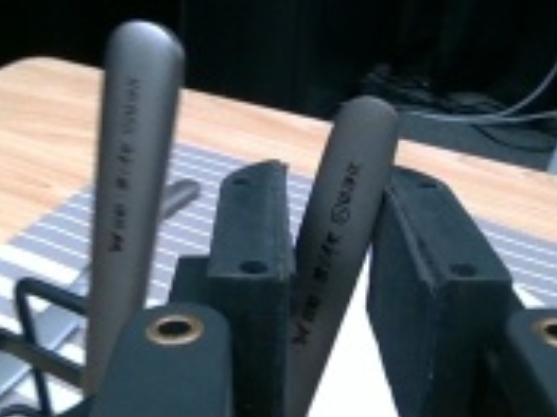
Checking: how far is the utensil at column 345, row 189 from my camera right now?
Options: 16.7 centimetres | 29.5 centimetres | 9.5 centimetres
9.5 centimetres
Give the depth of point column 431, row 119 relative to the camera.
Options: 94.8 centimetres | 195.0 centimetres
195.0 centimetres
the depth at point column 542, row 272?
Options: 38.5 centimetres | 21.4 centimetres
38.5 centimetres
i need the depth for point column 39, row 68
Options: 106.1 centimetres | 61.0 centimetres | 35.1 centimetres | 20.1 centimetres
61.0 centimetres
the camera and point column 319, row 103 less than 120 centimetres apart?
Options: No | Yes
No
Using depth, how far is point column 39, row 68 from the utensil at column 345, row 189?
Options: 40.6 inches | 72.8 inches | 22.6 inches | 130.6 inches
22.6 inches
